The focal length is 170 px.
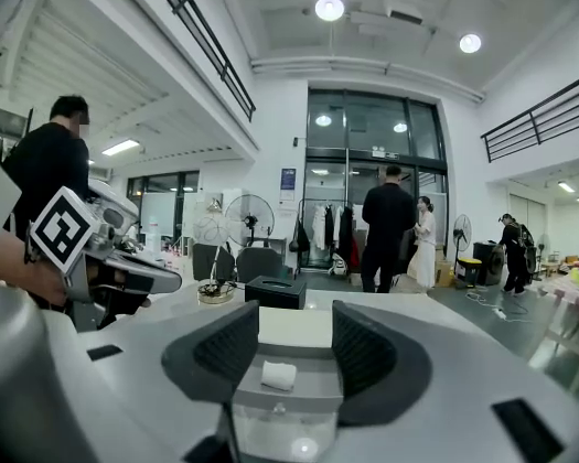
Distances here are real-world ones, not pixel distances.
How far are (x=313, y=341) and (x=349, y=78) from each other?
4718 millimetres

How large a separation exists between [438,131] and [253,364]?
545.7cm

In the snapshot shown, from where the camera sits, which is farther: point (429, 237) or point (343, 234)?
point (343, 234)

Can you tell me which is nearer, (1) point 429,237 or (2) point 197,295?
(2) point 197,295

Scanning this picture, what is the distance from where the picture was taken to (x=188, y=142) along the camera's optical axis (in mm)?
2884

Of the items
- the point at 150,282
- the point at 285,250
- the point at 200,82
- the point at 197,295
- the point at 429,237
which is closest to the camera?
the point at 150,282

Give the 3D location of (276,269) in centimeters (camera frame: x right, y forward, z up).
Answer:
(-12.3, 152.4, -35.2)

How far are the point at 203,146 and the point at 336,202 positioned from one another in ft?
10.04

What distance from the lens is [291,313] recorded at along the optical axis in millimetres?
441

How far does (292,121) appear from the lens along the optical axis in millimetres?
3098

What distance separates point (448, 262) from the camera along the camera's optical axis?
239.4cm

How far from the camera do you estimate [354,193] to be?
3.29 meters

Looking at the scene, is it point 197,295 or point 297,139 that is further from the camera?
point 297,139

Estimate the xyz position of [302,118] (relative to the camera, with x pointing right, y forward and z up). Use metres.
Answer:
(0.264, 3.068, 2.377)

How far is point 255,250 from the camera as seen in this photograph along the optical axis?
4.776 ft

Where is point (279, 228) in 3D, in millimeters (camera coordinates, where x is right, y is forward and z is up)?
(-194, 3241, 52)

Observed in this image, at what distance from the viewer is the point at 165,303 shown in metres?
0.52

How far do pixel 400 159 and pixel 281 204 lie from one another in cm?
279.1

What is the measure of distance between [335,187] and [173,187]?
4.20m

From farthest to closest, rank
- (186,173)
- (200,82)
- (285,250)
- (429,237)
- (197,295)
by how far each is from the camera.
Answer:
1. (186,173)
2. (285,250)
3. (429,237)
4. (200,82)
5. (197,295)

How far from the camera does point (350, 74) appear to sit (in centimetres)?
283.6

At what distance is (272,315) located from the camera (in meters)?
0.43

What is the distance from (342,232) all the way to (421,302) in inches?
89.35
